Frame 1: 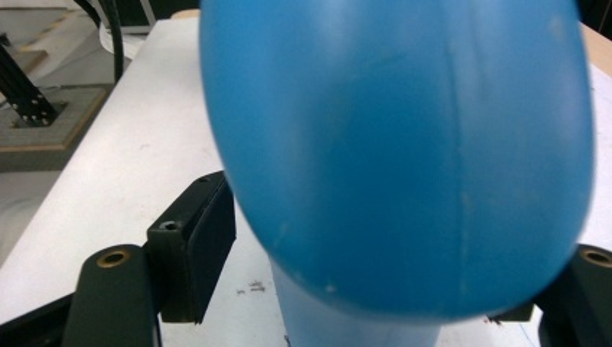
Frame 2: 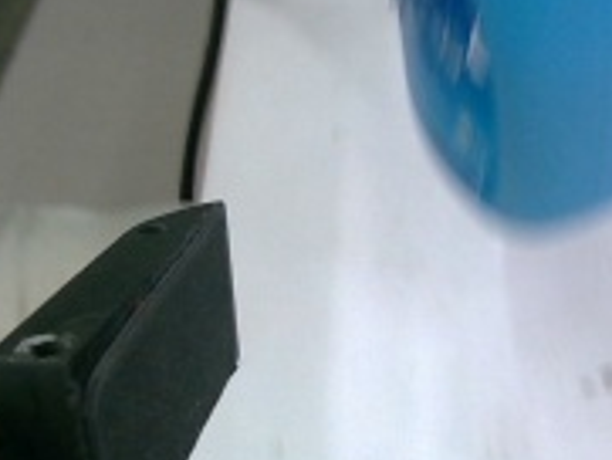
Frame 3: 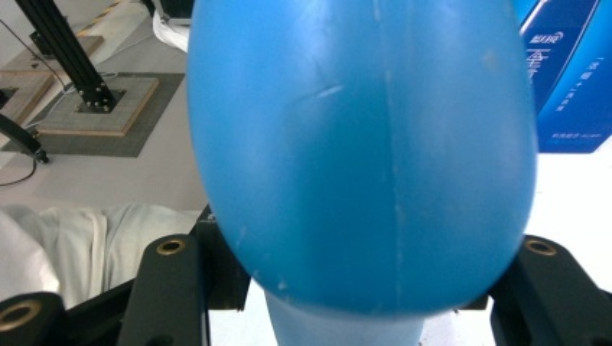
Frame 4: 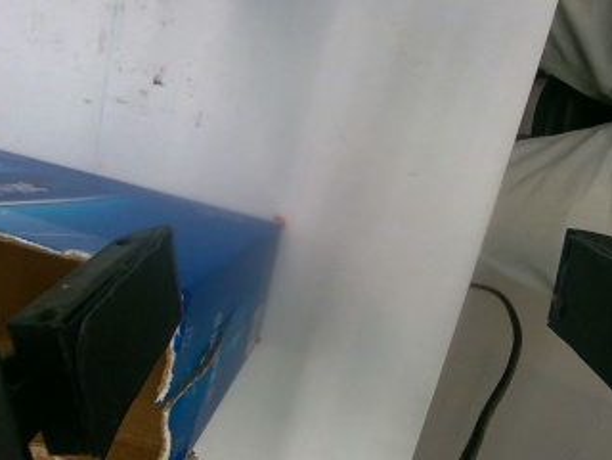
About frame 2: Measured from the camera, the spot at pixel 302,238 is 31.5 centimeters away.
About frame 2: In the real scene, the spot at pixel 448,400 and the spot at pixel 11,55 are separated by 132.2 centimeters, point to point.
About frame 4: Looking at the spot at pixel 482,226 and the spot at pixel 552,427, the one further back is the spot at pixel 552,427.
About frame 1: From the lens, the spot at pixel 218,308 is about 17.2 centimeters away.
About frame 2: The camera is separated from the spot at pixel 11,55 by 140.3 centimeters.
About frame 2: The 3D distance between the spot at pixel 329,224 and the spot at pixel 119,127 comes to 100.3 centimeters.
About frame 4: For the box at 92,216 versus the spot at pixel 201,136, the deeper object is the spot at pixel 201,136.
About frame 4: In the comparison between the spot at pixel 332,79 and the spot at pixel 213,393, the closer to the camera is the spot at pixel 213,393.
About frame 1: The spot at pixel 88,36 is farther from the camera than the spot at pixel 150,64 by 154.1 centimeters.
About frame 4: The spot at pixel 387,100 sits 28.6 centimeters from the camera.
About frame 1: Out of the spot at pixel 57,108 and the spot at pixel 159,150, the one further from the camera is the spot at pixel 57,108.
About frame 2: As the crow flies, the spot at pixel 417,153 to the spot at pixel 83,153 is 99.6 centimeters.
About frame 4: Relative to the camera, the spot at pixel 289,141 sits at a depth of 30.0 centimeters.
